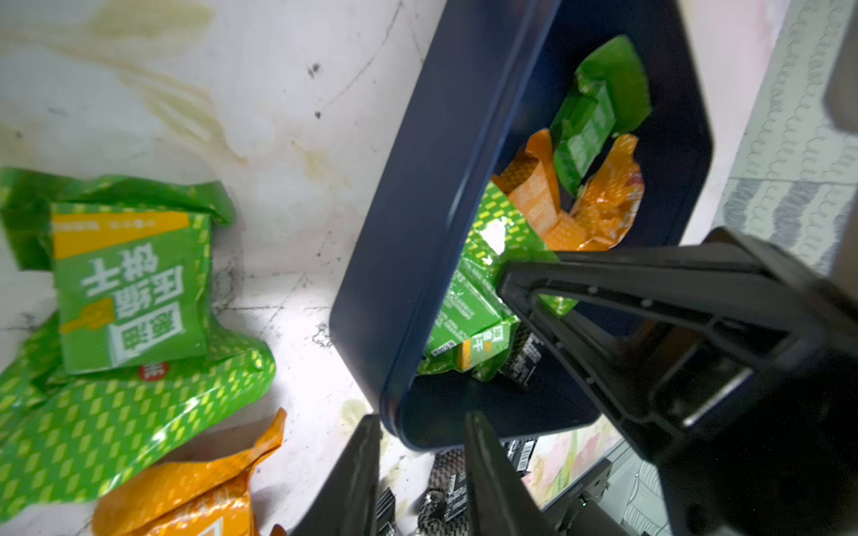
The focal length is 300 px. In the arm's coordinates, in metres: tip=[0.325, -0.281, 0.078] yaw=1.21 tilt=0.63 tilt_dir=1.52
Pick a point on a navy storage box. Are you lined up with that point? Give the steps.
Navy storage box: pixel (507, 51)
Where the gripper would land, going straight down: (348, 341)
Gap right in the image ≈ 0.034 m
Gap up in the image ≈ 0.106 m
Image right, in the arm's axes = (cos(yaw), sin(yaw)) = (cos(1.21), sin(1.21)) = (0.353, 0.936)
Image up, in the arm's axes = (-sin(yaw), cos(yaw)) = (-0.936, 0.353)
Move = gap right · image right + gap up · image up = 0.034 · (0.353, 0.936) + 0.106 · (-0.936, 0.353) = (-0.087, 0.069) m
Target = tip + move = (0.325, -0.281) + (-0.087, 0.069) = (0.238, -0.212) m
Length of the move = √((-0.087)² + 0.069²) = 0.111 m
Lined up (within 0.02 m)? 0.111 ≥ 0.02, so no
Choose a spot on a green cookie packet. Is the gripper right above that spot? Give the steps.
Green cookie packet: pixel (87, 429)
Where the gripper would land, going straight down: (348, 341)
Gap right in the image ≈ -0.080 m
Gap up in the image ≈ 0.014 m (measured in the arm's xy plane; from this camera angle, the point appears below the landing spot)
Image right, in the arm's axes = (cos(yaw), sin(yaw)) = (cos(1.21), sin(1.21)) = (0.353, 0.936)
Image up, in the arm's axes = (-sin(yaw), cos(yaw)) = (-0.936, 0.353)
Move = gap right · image right + gap up · image up = -0.080 · (0.353, 0.936) + 0.014 · (-0.936, 0.353) = (-0.041, -0.070) m
Target = tip + move = (0.325, -0.281) + (-0.041, -0.070) = (0.284, -0.351) m
Length of the move = √((-0.041)² + (-0.070)²) = 0.081 m
Lined up (within 0.02 m)? 0.081 ≥ 0.02, so no
